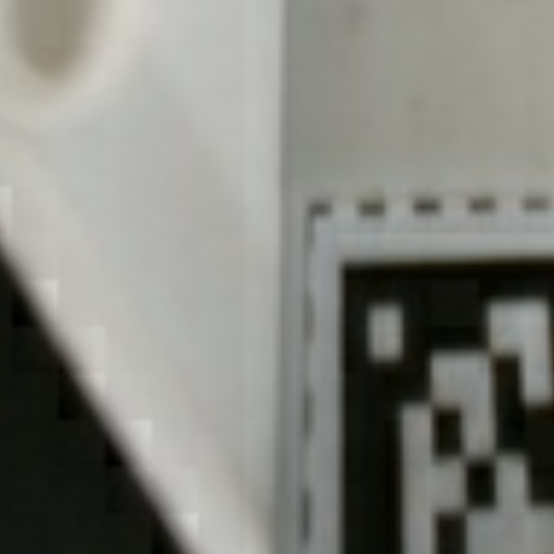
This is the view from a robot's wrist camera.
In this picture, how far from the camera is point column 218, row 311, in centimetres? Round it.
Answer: It's roughly 23 centimetres from the lens.
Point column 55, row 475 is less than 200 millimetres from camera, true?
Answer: No.
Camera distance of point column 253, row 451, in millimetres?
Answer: Maybe 234 millimetres.
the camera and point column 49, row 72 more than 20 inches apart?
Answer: No.
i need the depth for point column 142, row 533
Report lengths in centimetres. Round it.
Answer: About 24 centimetres.
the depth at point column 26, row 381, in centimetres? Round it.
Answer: Around 23 centimetres.
